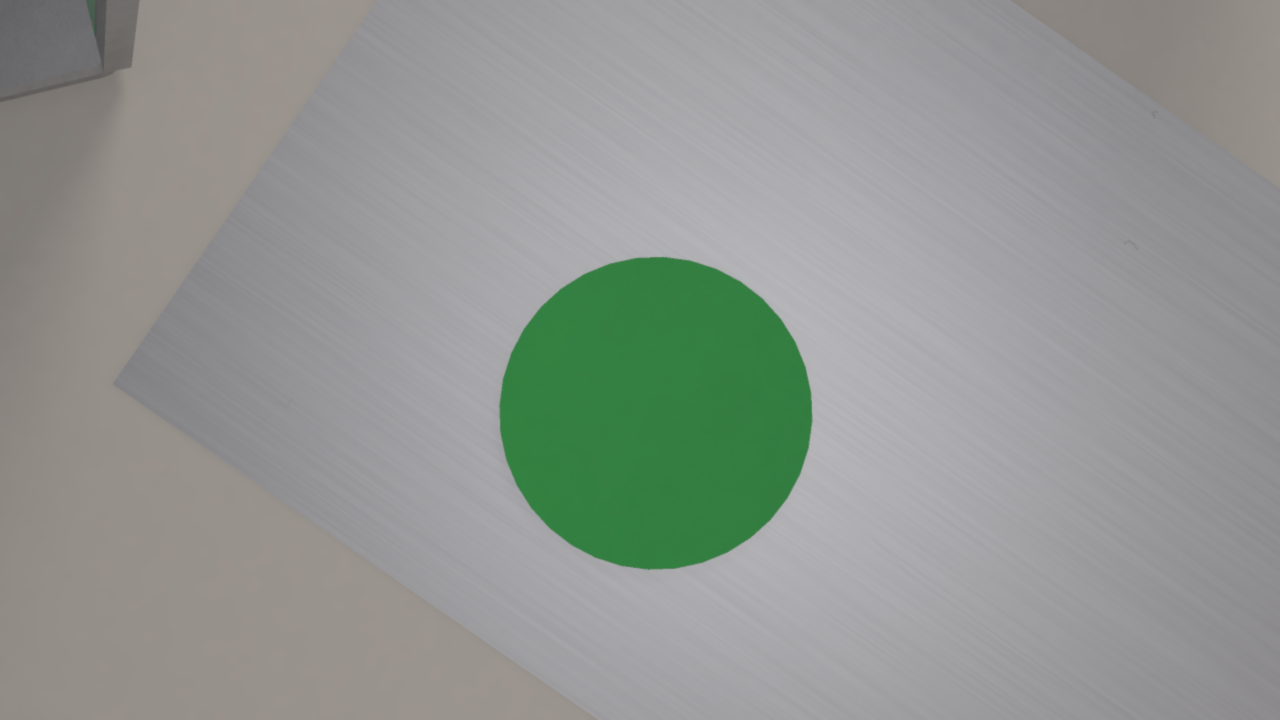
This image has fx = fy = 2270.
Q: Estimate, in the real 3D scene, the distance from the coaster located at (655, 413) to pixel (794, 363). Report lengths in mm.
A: 43 mm.
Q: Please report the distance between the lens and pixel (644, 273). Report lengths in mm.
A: 654 mm.
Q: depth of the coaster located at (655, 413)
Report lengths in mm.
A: 655 mm.
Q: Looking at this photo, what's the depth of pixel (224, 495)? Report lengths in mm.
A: 660 mm.
